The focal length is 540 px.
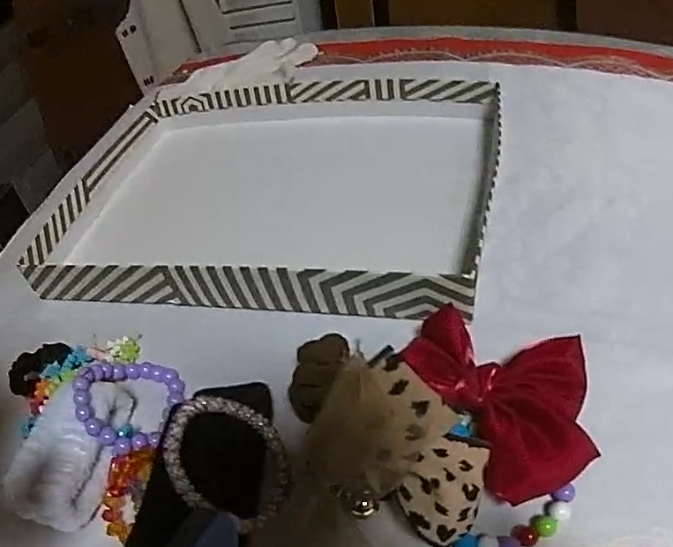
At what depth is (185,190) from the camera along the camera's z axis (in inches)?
17.09

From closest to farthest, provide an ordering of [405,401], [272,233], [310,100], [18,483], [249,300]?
[405,401]
[18,483]
[249,300]
[272,233]
[310,100]

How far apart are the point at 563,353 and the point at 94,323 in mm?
296

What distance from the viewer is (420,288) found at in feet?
0.89

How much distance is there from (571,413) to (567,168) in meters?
0.22

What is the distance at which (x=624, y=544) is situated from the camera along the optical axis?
183mm

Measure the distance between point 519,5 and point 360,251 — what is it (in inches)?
32.86

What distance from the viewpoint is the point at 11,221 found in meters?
2.05

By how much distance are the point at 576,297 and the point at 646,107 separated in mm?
273

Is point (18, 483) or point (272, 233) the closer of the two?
point (18, 483)

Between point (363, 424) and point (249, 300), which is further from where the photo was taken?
point (249, 300)

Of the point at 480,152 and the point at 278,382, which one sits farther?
the point at 480,152

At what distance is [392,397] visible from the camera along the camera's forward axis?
175 mm

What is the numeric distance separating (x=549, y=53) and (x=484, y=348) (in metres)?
0.42

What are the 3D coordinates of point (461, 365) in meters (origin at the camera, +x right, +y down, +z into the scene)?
(0.058, 0.043, 0.243)

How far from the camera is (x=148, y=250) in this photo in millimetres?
388

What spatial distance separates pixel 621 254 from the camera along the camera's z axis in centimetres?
30.2

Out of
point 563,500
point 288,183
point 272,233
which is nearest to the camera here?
point 563,500

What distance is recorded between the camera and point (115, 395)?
0.882 ft

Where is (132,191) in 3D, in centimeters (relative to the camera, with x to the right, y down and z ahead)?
(-18.3, -7.6, 45.5)

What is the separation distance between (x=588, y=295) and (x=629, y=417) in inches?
3.22

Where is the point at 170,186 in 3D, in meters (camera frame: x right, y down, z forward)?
(-0.143, -0.076, 0.445)

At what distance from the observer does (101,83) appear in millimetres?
1090
